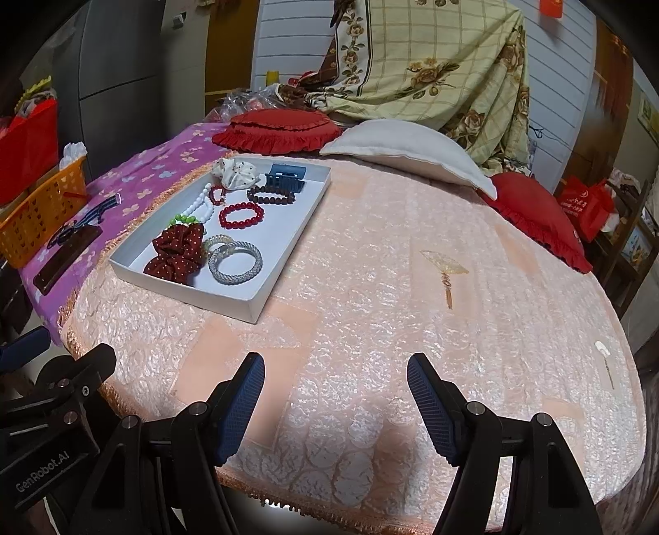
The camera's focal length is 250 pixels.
[INFO] closer: point <344, 462> or the white pillow at pixel <406, 154>: point <344, 462>
[INFO] nearer to lens (point <535, 369> / point <323, 391>): point <323, 391>
[INFO] viewer distance to point <377, 247>: 33.3 cm
[INFO] direct distance point <535, 369>–point <344, 462>: 24.8 cm
[INFO] point <330, 326> distance from viewpoint: 23.8 cm
[INFO] point-to-point distance the white pillow at pixel <406, 154>–point <377, 247>: 31.2 cm
